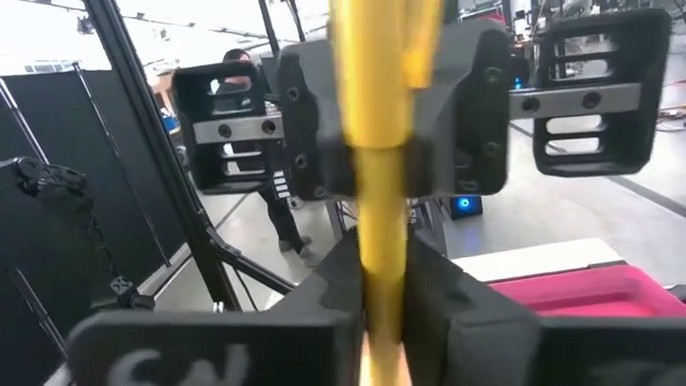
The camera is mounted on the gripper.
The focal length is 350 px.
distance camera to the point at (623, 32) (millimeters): 130
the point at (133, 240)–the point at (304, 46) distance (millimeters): 3107
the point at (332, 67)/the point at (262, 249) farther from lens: point at (262, 249)
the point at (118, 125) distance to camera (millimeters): 2773
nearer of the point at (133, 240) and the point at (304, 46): point at (304, 46)
